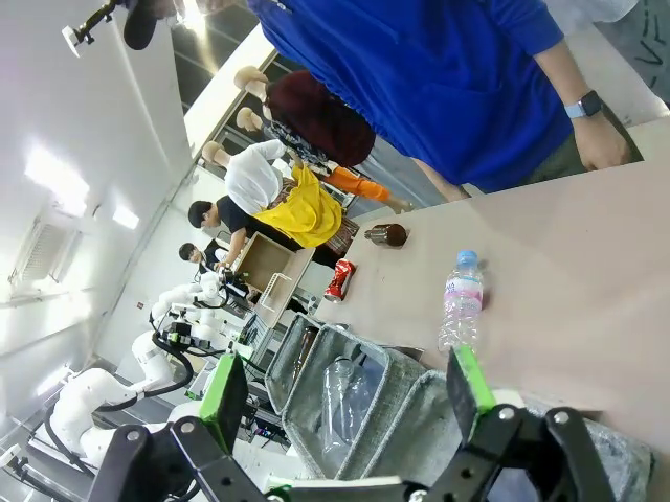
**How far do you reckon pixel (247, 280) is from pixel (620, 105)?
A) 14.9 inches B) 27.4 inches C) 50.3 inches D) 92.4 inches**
D

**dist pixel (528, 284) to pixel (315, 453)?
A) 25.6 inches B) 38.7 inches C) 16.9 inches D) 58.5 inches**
C

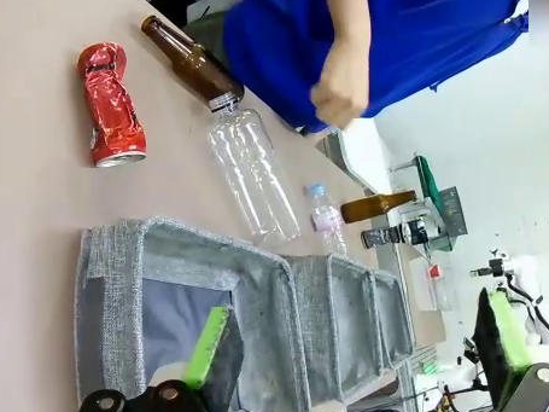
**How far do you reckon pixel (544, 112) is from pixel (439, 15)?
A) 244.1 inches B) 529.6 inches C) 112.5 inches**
C

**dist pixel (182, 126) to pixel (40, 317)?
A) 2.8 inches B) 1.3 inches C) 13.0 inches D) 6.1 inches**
C

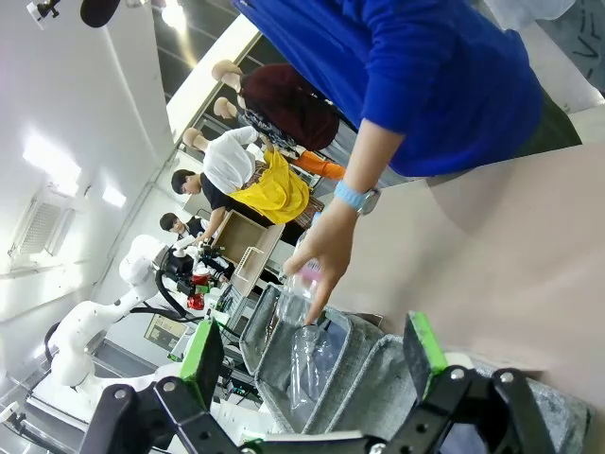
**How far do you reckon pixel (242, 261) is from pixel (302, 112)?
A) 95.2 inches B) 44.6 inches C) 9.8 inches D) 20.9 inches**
B

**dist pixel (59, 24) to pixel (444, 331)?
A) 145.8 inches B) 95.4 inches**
B

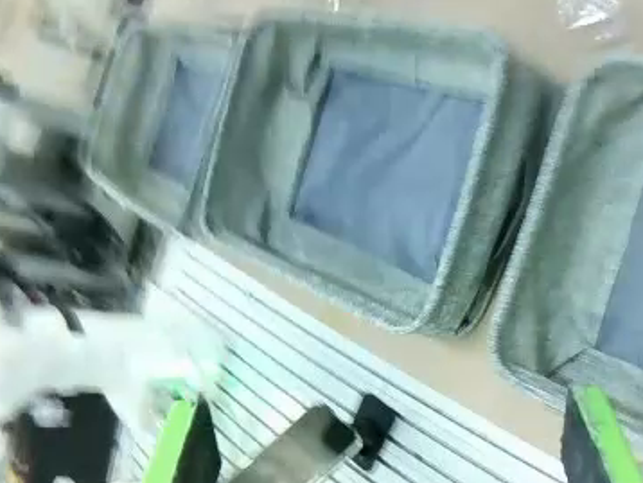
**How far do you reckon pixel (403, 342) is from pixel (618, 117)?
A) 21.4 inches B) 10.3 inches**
B

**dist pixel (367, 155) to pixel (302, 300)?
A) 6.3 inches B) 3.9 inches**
A

